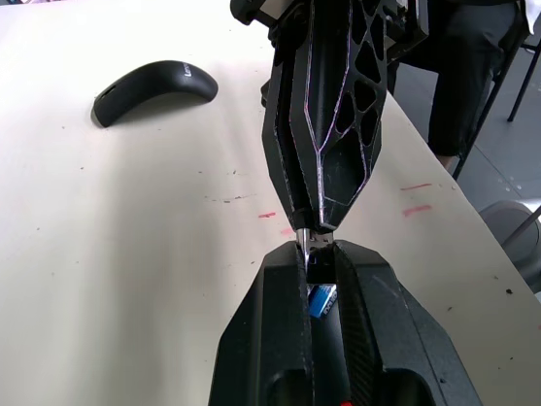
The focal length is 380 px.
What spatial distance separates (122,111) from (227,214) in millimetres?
163

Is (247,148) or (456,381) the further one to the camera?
(247,148)

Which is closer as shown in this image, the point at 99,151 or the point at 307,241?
the point at 307,241

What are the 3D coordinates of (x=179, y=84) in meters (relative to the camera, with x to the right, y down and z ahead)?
(-0.081, -0.106, 0.349)

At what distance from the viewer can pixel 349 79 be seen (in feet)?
0.343

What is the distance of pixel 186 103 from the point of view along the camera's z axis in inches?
14.25

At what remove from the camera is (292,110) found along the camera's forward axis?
0.106 meters

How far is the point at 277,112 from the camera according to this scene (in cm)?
11.2

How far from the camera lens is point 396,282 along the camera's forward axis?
74 mm

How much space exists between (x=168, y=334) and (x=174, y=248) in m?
0.058

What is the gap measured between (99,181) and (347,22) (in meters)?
0.246

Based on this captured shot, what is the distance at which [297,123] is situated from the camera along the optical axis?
103 millimetres

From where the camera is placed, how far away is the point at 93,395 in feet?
0.622

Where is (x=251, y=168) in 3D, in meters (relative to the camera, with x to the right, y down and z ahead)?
(-0.014, -0.026, 0.295)

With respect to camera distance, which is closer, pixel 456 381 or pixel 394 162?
pixel 456 381

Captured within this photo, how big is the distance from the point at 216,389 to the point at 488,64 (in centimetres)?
107.9

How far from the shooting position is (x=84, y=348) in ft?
0.678

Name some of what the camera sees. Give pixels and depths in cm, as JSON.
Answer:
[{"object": "receiver", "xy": [303, 242], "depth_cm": 9.5}, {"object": "mouse cover", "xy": [155, 83], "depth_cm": 34.5}]
